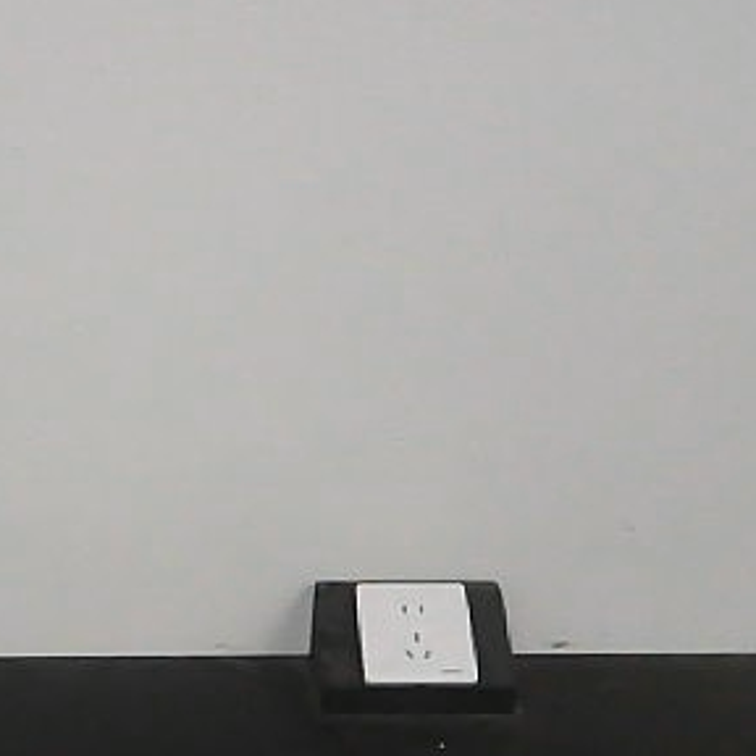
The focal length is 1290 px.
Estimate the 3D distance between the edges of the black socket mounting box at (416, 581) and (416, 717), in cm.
11.0
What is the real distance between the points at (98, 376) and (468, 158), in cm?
30.3
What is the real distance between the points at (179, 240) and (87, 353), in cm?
10.6
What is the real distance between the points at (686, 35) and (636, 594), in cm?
41.8
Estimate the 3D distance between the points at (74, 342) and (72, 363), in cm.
1.6
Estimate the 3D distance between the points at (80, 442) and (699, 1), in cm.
52.1
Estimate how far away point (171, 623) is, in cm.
104.4
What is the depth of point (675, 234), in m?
0.922
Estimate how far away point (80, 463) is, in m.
0.982
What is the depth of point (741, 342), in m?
0.959
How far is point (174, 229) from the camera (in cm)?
90.8
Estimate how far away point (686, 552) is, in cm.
102.6
